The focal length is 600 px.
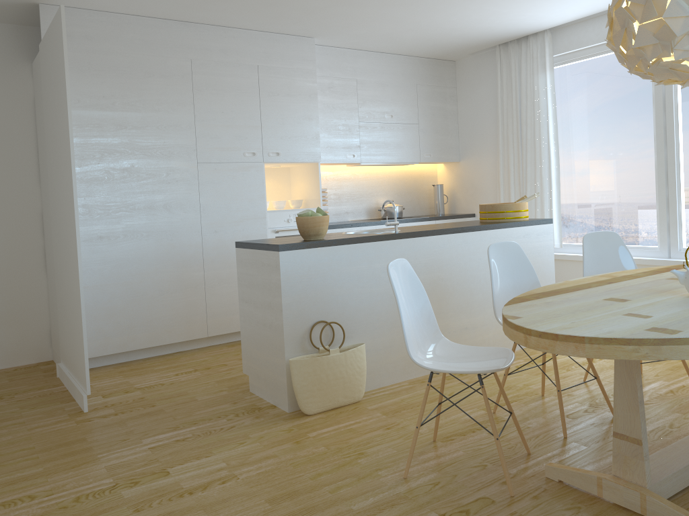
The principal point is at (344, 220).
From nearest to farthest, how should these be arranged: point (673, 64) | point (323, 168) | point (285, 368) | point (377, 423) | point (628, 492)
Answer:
point (628, 492) < point (673, 64) < point (377, 423) < point (285, 368) < point (323, 168)

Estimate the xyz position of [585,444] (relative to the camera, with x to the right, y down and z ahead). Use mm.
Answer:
(1106, 1028, 2729)

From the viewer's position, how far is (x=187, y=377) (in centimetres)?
416

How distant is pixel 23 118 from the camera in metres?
4.74

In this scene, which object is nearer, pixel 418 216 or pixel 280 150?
pixel 280 150

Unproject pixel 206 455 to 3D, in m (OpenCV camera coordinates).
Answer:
(-0.66, 1.12, 2.82)

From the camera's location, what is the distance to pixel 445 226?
14.3 feet

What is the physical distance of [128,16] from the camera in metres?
4.60

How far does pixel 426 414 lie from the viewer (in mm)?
3213

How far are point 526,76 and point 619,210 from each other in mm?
1612

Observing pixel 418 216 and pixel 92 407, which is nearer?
pixel 92 407

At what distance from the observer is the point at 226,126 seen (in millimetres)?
5051

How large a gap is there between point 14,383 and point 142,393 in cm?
111

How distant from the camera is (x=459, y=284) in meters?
4.08

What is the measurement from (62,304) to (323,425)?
215cm

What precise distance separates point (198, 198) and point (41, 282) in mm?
1425

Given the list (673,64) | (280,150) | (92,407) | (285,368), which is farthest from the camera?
(280,150)

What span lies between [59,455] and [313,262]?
161cm

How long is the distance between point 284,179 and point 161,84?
65.5 inches

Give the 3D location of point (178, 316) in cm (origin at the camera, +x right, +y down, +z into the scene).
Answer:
(-134, 78, 482)

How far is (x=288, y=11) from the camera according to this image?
475 cm

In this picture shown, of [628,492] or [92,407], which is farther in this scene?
[92,407]

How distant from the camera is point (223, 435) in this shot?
3.06 m
